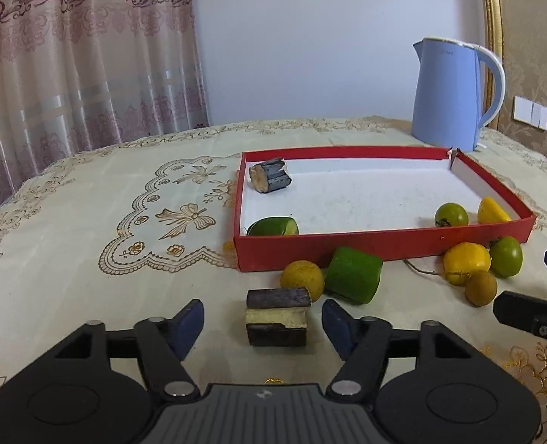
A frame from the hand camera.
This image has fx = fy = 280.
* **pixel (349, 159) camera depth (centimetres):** 36.1
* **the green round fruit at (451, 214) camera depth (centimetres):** 22.2
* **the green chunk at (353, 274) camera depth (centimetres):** 17.6
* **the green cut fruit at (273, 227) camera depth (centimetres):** 21.4
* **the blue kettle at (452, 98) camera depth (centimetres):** 43.4
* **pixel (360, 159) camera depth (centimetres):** 36.2
